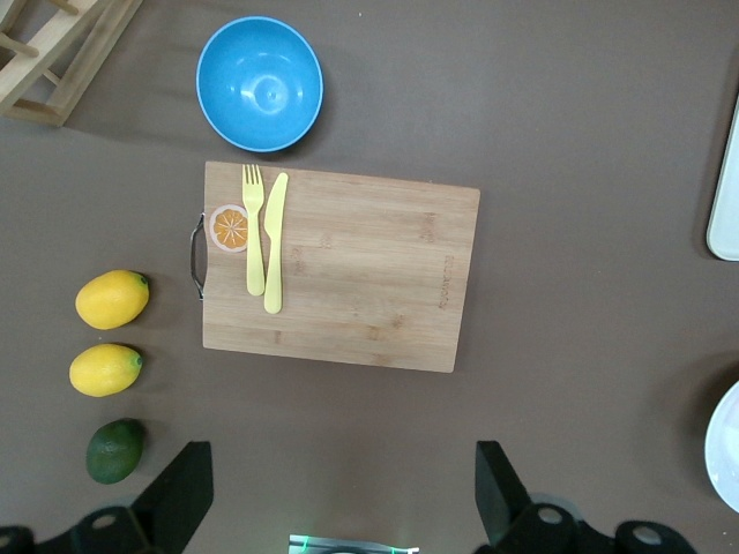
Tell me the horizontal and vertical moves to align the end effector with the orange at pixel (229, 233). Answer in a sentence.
Go 16.4 cm left and 8.7 cm up.
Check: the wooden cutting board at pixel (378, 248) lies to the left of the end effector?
Nope
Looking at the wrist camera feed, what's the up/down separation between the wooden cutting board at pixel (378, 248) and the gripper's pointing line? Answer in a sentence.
Moving 6.9 cm up aligns it.
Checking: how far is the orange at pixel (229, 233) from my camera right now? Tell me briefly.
Approximately 53.8 cm.
